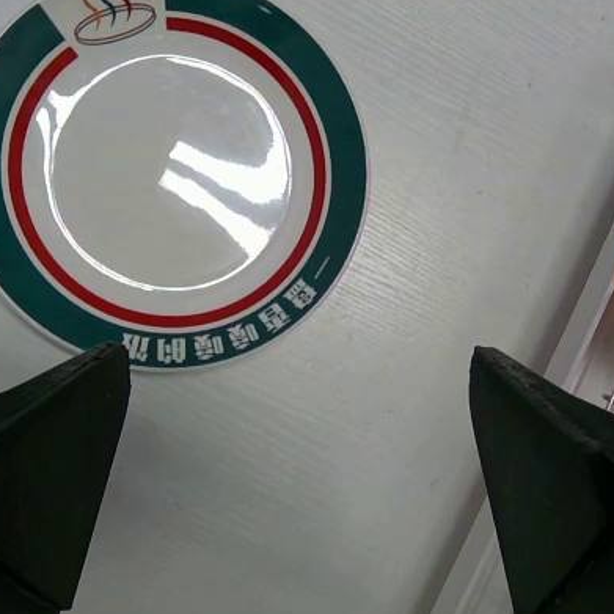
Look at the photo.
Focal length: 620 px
### From the tips of the fingers, how far forward along the approach axis is the white plate at (164, 170) (meters)? Return JSON.
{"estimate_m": 0.165}

### what's the forward distance to the dish rack at (610, 358) from the fingertips along the gripper's pointing direction
I need it in meters. Return JSON.
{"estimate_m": 0.119}

### left or right to line up w/ the dish rack at (610, 358)? Return JSON.
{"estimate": "right"}

### Is the white plate at (164, 170) leftward or rightward of the gripper? Return JSON.
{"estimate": "left"}

